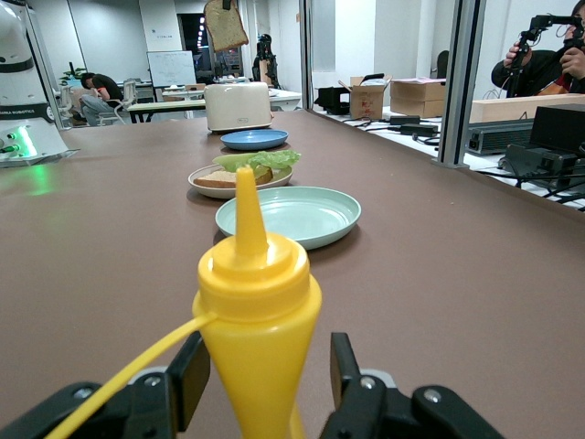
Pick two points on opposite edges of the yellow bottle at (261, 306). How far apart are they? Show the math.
Physical size ≈ 3.9 cm
Edge pixels: (197, 292), (316, 318)
Size in the image = √((316 − 197)² + (318 − 292)²) = 122 px
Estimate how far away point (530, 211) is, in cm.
51.0
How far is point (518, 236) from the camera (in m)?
0.442
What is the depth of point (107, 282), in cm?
38.6
